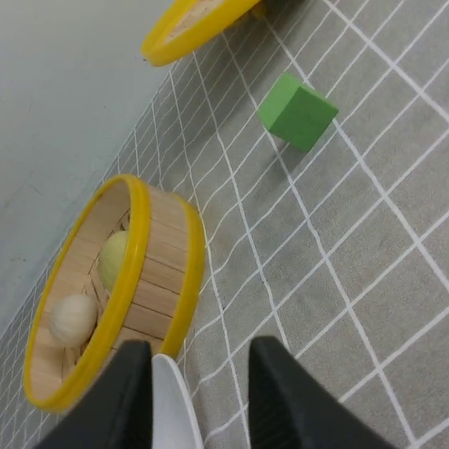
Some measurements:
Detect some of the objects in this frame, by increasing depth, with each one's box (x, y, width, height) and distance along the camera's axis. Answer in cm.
green block: [257, 72, 81, 80]; 37.9 cm
white plastic object: [152, 354, 51, 95]; 39.3 cm
yellow-rimmed wooden basket: [23, 175, 182, 237]; 44.0 cm
pale green round object: [97, 231, 32, 61]; 48.3 cm
beige round object: [49, 294, 49, 54]; 54.8 cm

